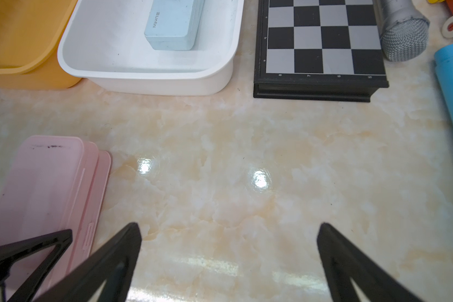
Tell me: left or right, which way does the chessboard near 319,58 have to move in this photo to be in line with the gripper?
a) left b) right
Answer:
a
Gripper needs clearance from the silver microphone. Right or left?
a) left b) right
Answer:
a
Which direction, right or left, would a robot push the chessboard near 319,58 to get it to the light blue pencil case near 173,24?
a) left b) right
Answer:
a
